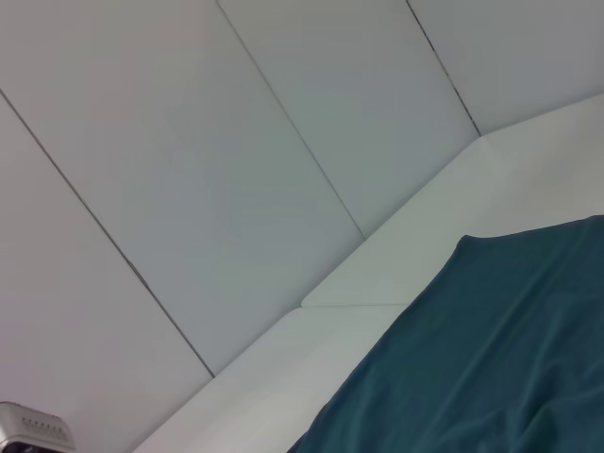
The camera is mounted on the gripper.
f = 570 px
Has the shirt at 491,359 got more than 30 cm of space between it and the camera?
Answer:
yep
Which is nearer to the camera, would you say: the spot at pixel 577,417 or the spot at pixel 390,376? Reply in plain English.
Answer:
Looking at the spot at pixel 577,417 and the spot at pixel 390,376, what sits nearer the lens is the spot at pixel 577,417.
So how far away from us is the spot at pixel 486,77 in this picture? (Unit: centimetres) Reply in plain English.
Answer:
The spot at pixel 486,77 lies at roughly 112.9 cm from the camera.
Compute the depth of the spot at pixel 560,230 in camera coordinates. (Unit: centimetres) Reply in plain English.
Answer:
In this image, the depth of the spot at pixel 560,230 is roughly 65.0 cm.
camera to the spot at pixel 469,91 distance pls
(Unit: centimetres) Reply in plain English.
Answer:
The spot at pixel 469,91 is at a depth of 117.7 cm.
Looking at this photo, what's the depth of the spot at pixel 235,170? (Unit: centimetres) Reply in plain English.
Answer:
The depth of the spot at pixel 235,170 is 96.9 cm.
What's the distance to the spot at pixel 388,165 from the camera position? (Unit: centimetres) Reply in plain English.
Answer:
The spot at pixel 388,165 is at a depth of 112.5 cm.
